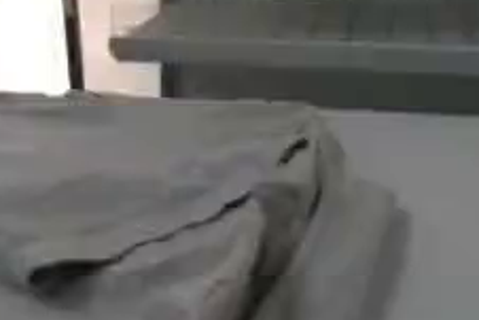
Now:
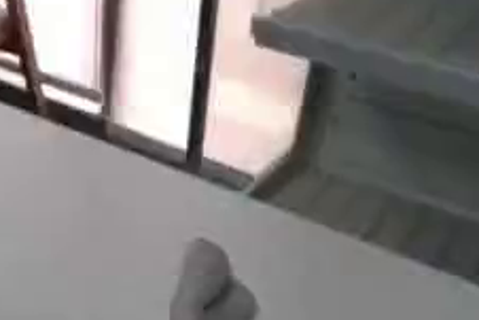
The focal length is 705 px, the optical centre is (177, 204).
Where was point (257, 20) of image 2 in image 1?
[114, 40]
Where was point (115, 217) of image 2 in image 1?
[70, 124]
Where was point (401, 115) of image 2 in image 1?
hidden
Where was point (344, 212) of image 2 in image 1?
hidden
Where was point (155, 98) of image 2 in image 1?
hidden
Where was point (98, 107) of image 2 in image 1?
out of view
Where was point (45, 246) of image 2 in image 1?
[25, 145]
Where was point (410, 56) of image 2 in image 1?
[247, 40]
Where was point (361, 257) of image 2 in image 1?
[262, 113]
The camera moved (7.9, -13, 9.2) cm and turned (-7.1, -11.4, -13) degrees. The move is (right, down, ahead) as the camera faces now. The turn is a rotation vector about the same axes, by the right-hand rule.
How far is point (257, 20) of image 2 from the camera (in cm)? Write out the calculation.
Same point in image 1: (114, 40)
Lens distortion: small
With the camera's turn undone = (114, 40) rotated by (7.1, 11.4, 13) degrees = (305, -51)
Parallax in y = -51 - 20 = -71 px
Pixels from centre = -51 - 204 = -255 px
Depth = (focal length * move down - pixels from centre * move ahead) / parallax = (705 * (-13) - (-255) * 9.2) / (-71) = (-9165 - (-2346)) / (-71) = -6819 / (-71) = 96.0 cm
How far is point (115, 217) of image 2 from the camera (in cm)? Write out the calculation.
Same point in image 1: (70, 124)
Lens distortion: small
With the camera's turn undone = (70, 124) rotated by (7.1, 11.4, 13) degrees = (240, 29)
Parallax in y = 29 - 217 = -188 px
Pixels from centre = 29 - 204 = -175 px
Depth = (focal length * move down - pixels from centre * move ahead) / parallax = (705 * (-13) - (-175) * 9.2) / (-188) = (-9165 - (-1610)) / (-188) = -7555 / (-188) = 40.2 cm
